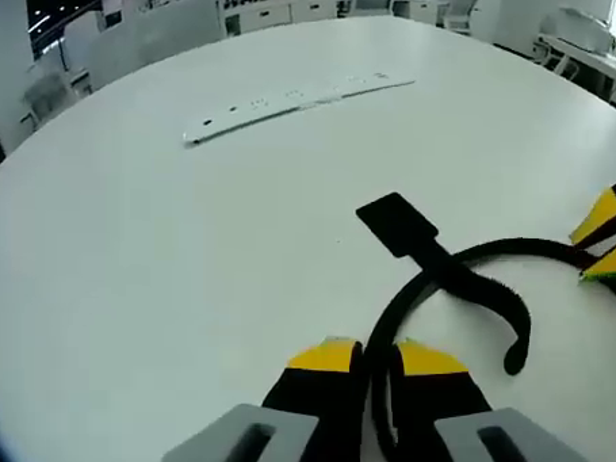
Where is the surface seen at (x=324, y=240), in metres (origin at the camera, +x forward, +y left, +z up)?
(0.171, -0.010, -0.006)

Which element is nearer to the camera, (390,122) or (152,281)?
(152,281)

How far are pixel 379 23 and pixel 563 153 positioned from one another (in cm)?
70.6

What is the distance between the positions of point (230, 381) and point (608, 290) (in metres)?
0.234

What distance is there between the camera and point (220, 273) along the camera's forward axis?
0.163 metres

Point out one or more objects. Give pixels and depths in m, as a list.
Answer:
- white desk [160, 263]: 0.173 m
- Velcro strap [437, 263]: 0.146 m

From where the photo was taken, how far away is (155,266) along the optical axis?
17.2 centimetres

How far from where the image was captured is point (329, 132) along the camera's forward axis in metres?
0.252

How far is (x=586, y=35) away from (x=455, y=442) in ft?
7.672

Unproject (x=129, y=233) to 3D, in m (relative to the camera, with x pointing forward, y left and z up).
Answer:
(0.195, 0.143, -0.006)

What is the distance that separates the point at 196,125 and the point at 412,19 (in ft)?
9.234

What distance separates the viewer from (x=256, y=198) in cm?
20.2

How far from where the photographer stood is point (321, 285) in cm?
15.1

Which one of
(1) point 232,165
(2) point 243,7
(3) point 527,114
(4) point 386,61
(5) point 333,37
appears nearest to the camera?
(1) point 232,165

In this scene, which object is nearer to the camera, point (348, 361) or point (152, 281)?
point (348, 361)

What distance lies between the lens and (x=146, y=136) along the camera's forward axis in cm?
30.1

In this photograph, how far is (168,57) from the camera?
2.119 feet

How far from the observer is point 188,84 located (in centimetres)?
41.4
